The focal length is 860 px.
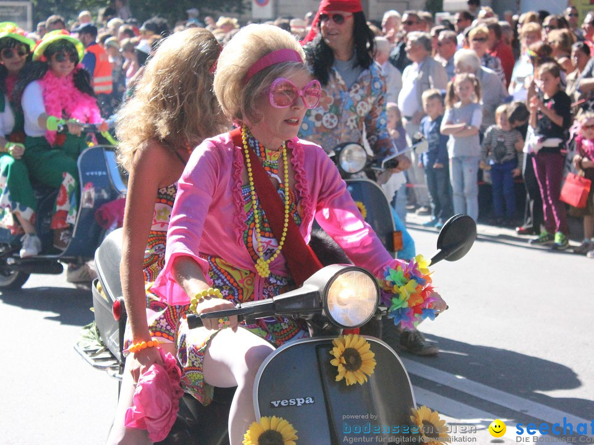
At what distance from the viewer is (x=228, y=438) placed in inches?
98.7

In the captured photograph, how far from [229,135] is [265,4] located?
44.6 feet

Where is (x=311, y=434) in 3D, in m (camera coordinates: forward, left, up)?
(2.20, -0.04, -0.55)

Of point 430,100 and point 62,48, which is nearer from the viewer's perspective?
point 62,48

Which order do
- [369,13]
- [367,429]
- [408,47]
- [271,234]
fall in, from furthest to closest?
[369,13]
[408,47]
[271,234]
[367,429]

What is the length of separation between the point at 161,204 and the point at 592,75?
7.41 meters

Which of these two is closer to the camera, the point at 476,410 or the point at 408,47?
the point at 476,410

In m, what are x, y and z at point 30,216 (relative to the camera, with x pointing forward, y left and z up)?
(6.60, 2.05, 0.05)

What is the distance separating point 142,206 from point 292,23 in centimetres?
1191

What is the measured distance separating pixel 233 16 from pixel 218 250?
83.6ft

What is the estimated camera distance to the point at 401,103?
35.6ft

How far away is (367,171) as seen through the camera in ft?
16.9

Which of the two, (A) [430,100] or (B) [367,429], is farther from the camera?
(A) [430,100]

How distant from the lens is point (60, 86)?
687 cm

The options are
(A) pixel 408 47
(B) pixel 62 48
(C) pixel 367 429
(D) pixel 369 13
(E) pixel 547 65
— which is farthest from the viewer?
(D) pixel 369 13

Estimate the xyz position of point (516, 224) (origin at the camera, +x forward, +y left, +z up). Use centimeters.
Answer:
(993, -255, -2)

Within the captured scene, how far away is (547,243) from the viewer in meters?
8.81

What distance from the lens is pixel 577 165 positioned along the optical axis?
28.5ft

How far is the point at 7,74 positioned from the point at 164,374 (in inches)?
196

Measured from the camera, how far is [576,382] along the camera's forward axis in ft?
15.6

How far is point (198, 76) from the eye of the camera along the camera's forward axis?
310cm

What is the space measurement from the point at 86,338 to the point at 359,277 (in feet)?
5.90

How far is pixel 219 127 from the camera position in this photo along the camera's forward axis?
10.6 feet
